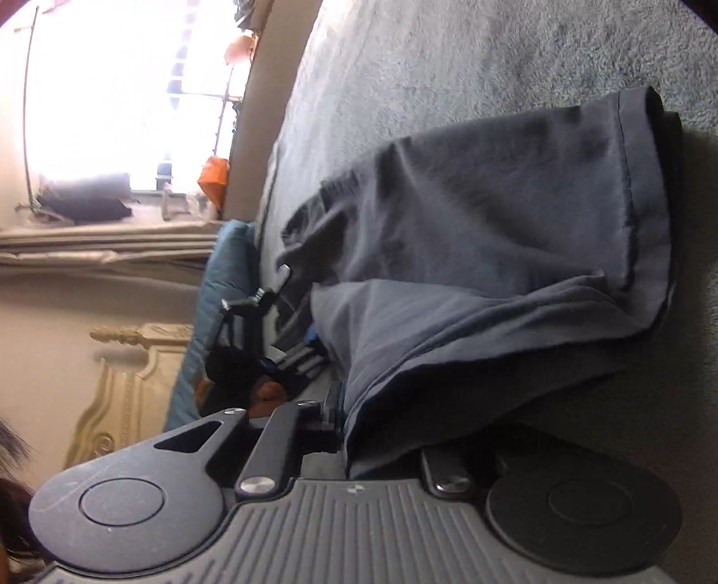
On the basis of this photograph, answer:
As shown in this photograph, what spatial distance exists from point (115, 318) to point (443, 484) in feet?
6.060

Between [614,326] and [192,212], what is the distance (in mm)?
2000

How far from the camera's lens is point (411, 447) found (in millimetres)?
76

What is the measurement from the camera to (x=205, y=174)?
5.001 feet

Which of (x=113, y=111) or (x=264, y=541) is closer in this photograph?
(x=264, y=541)

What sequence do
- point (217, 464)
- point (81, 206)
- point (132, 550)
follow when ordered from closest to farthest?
point (132, 550) < point (217, 464) < point (81, 206)

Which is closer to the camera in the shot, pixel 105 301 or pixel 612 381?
pixel 612 381

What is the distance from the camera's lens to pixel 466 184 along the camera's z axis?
0.176 m

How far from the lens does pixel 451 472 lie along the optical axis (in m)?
0.062

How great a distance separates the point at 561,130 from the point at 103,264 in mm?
1838

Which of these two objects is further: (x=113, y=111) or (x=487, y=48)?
(x=113, y=111)

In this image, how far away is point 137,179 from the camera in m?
1.883

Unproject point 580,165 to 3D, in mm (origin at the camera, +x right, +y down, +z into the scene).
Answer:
(98, -62, 113)

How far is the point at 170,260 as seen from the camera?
4.817 feet

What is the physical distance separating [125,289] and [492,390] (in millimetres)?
1961

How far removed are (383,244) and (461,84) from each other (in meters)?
0.134

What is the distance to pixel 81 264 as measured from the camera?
1.291 m

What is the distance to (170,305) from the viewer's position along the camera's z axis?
156.7cm

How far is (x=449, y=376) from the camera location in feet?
0.270

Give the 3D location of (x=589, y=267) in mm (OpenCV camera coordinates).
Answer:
(85, -15, 100)

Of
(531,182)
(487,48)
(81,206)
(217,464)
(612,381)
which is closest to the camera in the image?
(217,464)

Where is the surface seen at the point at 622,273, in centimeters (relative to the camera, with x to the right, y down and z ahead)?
(9.1, -1.2, 8.7)

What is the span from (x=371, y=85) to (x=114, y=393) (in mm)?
1414
